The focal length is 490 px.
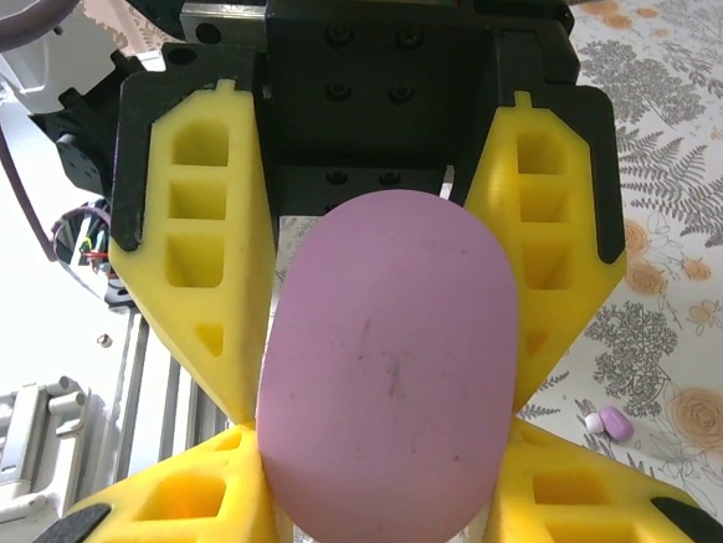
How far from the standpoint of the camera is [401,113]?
12.4cm

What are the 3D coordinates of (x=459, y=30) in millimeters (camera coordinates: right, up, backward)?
(22, 54, -106)

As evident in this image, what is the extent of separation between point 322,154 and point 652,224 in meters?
0.354

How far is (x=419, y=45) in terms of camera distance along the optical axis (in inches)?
4.29

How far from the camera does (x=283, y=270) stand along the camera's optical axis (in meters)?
0.411

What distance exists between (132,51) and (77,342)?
44.6 cm

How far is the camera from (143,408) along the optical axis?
356 millimetres

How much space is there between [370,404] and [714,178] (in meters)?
0.460

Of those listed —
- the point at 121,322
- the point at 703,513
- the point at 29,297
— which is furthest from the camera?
the point at 29,297

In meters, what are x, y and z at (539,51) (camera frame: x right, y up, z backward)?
(0.040, 0.049, -0.105)

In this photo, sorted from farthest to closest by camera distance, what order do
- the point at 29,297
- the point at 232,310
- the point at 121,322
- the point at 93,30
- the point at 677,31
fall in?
1. the point at 677,31
2. the point at 29,297
3. the point at 121,322
4. the point at 93,30
5. the point at 232,310

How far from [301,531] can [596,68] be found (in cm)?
57.0

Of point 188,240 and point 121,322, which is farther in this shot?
point 121,322

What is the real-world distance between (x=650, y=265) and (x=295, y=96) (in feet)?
1.131

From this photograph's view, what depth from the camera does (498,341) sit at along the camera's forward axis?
7.7 centimetres

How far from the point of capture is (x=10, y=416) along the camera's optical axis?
33.7cm

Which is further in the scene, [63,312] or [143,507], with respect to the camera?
[63,312]

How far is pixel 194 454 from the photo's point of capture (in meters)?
0.079

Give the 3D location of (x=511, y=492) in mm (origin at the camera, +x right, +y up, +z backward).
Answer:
(20, -30, -66)

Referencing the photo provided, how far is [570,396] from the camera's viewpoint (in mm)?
318

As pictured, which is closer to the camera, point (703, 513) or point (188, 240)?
point (703, 513)

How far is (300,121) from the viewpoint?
125 millimetres

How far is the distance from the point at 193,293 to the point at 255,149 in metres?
0.031
